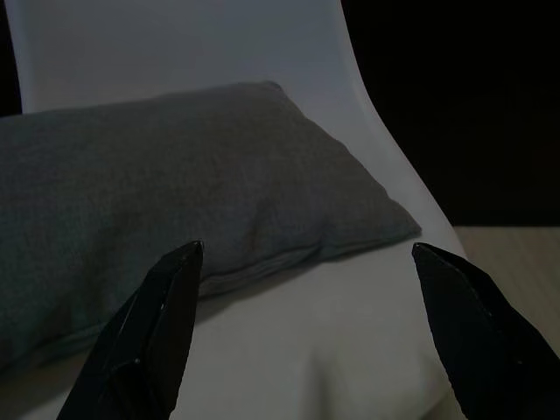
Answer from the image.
[request] Could you estimate how far the pillow at column 176, row 193 is from the camera (centimetres)? Digits only.
[reply] 23.3
[request] The spot at pixel column 219, row 401 and the spot at pixel column 254, row 289: which of them is farther from the lens?
[reply] spot at pixel column 254, row 289
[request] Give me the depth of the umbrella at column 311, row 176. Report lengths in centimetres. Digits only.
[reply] not in view
[request] distance from camera to the white seat at column 332, row 332 (centimetres)? Digits only.
[reply] 24.1
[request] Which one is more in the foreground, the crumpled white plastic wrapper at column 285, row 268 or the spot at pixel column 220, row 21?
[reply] not visible
